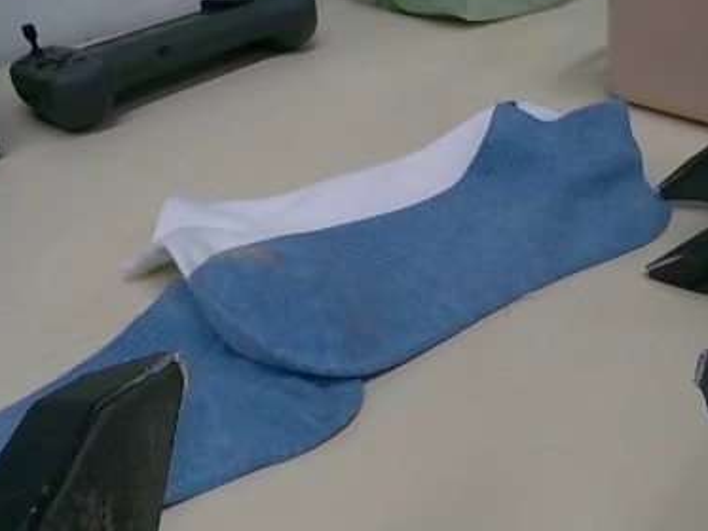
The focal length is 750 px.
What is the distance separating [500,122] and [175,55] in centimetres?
24.5

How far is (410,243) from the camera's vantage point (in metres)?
0.305

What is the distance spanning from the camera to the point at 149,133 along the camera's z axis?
47.6 cm

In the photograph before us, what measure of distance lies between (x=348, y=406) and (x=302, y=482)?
0.030 metres

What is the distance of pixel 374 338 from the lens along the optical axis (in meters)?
0.259

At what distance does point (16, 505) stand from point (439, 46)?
538 mm

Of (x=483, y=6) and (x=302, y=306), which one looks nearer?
(x=302, y=306)

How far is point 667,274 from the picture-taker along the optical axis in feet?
0.914

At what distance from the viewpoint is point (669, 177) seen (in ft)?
1.083

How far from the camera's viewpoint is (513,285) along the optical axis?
28.3 cm

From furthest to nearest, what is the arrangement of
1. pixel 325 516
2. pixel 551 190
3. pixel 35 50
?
pixel 35 50, pixel 551 190, pixel 325 516

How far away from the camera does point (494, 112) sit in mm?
359

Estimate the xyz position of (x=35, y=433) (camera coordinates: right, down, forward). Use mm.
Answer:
(-30, 16, 71)

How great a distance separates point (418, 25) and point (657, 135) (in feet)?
0.895

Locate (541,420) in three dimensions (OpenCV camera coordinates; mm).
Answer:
(58, 48, 229)

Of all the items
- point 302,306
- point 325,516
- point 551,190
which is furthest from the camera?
point 551,190

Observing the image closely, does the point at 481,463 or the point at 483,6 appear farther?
the point at 483,6

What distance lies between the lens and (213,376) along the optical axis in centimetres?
24.8

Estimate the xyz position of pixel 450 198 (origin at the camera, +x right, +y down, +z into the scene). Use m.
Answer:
(0.043, -0.030, 0.336)

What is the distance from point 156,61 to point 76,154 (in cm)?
8.0

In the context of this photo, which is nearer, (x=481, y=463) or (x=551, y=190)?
(x=481, y=463)

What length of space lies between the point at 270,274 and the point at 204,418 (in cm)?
5.9

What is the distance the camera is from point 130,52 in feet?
1.570
